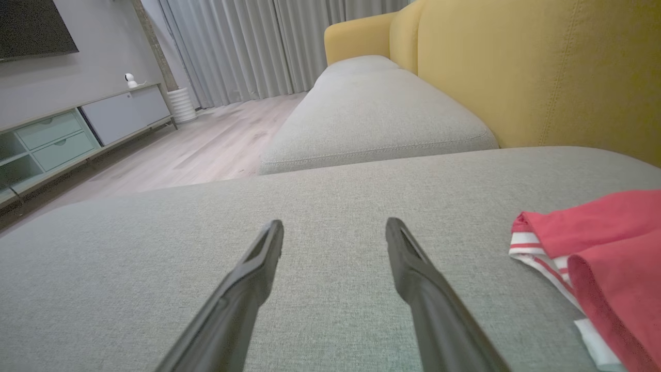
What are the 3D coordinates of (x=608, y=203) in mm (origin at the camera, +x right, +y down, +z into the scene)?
(186, -2, 163)

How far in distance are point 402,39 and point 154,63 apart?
2758mm

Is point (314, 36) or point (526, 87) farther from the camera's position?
point (314, 36)

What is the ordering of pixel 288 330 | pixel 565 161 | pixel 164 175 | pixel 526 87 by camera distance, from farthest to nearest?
pixel 164 175
pixel 526 87
pixel 565 161
pixel 288 330

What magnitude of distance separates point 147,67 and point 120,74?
1.308 feet

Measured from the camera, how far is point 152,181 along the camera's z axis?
1.567 metres

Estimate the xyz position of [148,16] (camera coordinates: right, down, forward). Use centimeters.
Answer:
(-199.6, -208.5, 266.7)

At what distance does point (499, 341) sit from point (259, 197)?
286 mm

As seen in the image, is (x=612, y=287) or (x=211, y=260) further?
(x=211, y=260)

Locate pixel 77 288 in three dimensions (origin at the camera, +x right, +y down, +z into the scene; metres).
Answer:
(-0.253, 0.082, 0.244)

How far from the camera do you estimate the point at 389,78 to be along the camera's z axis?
103.1 cm

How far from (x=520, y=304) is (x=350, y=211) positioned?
0.524 ft

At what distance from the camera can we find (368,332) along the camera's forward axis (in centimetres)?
16.1

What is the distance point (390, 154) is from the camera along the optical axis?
0.532 metres

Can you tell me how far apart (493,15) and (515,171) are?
0.477 m

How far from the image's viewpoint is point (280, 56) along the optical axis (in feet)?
10.492

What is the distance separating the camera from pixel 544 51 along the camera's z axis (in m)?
0.420

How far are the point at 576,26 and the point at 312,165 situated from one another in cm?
49.9

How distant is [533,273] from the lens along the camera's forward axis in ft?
0.584

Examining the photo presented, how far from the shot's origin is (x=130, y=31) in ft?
8.258

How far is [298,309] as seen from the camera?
0.181 meters

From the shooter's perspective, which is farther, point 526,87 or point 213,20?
point 213,20

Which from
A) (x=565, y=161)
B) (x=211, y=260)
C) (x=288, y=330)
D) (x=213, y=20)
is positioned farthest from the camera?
(x=213, y=20)
